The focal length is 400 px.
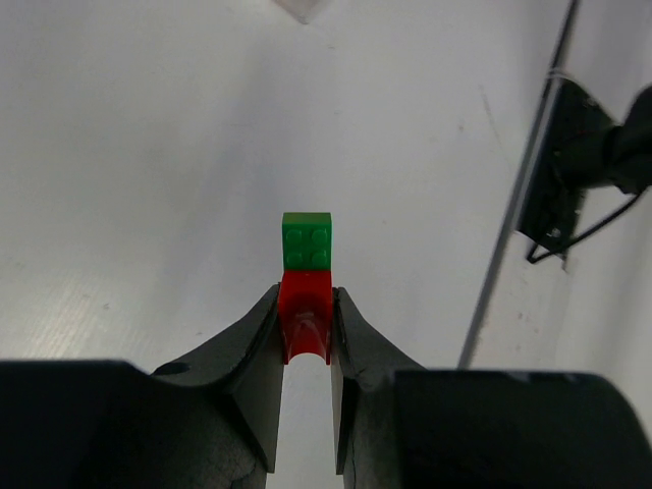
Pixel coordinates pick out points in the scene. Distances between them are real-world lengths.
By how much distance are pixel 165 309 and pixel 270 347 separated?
0.229 meters

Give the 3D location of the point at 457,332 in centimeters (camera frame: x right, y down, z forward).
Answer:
(13.5, 8.7, 40.2)

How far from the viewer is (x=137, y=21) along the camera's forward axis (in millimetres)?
284

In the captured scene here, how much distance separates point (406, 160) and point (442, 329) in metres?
0.169

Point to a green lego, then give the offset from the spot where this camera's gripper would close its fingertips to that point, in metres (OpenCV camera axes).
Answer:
(307,241), offset (0.000, -0.019, -0.025)

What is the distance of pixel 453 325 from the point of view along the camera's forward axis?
15.74 inches

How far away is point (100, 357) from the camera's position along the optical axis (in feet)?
0.895

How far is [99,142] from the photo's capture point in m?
0.274

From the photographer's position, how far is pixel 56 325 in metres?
0.262

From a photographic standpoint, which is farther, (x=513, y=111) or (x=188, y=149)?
(x=513, y=111)

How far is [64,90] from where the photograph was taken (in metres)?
0.266

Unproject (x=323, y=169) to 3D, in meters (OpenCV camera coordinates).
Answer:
(-0.001, -0.067, 0.343)

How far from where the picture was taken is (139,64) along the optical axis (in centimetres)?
28.4

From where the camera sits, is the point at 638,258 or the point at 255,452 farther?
the point at 638,258

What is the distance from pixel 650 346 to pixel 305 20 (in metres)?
0.610

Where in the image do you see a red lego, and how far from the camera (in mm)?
[307, 317], 109 mm

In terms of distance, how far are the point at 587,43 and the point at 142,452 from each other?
0.618 m

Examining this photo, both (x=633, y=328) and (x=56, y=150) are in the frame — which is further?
(x=633, y=328)

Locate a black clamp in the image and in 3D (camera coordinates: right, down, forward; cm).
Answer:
(571,173), at (26.8, -8.0, 43.0)

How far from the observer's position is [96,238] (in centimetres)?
27.3
